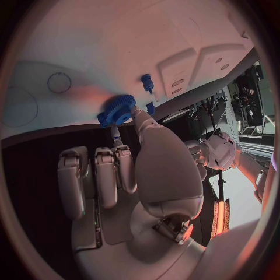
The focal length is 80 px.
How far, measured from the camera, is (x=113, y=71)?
68mm

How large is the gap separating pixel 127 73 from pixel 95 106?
0.066m

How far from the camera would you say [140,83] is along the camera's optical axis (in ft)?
0.354

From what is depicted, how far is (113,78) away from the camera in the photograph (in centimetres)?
7.7

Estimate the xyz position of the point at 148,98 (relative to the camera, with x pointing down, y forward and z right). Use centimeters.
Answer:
(-7.5, 16.8, 2.4)

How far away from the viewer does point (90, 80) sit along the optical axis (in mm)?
64

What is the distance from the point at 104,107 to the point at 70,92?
68 millimetres

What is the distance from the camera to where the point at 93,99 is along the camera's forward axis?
3.66 inches

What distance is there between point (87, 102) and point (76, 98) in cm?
1.9

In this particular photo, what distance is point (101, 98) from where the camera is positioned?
0.101m

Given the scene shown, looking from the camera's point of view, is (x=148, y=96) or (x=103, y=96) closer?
(x=103, y=96)

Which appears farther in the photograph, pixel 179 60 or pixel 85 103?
pixel 85 103

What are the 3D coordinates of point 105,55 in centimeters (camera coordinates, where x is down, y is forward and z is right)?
(-5.5, 4.7, -2.7)

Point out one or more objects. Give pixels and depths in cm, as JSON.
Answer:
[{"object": "gear", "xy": [117, 110], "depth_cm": 12.2}]

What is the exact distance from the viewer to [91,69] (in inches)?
2.08

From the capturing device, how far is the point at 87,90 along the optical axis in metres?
0.073

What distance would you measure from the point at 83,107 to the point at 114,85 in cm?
5.3

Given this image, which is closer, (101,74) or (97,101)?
(101,74)
